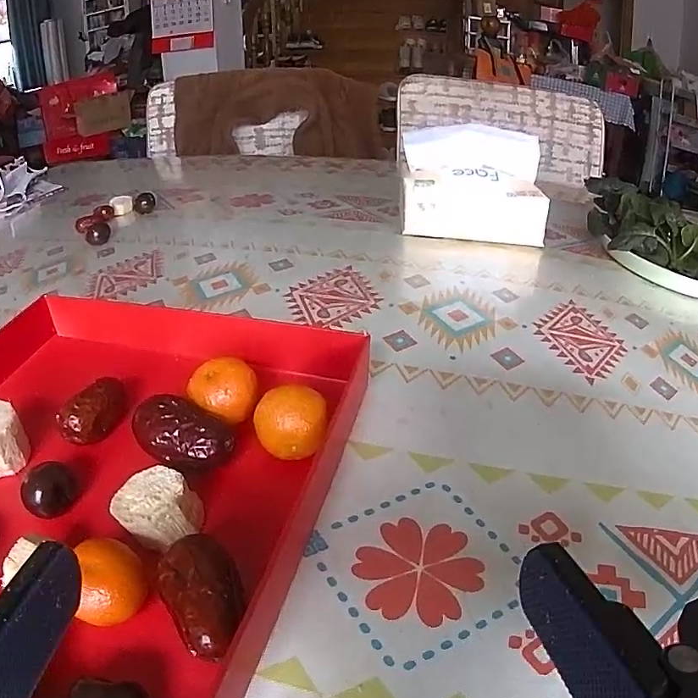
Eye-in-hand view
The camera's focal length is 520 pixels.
For the red box at pixel (x=65, y=145) and the orange at pixel (x=291, y=412), whose distance to the camera is larger?
=> red box
How wide does the orange at pixel (x=291, y=412) measure in centimeters? Digits only.
=> 3.3
From the camera, how far is the red tray in centimeters? Digits only.
=> 22.9
Measure the straight-line distance from the red tray at pixel (x=263, y=504) to the orange at pixel (x=291, y=412). Answer in centimeters. Digits only.
=> 4.3
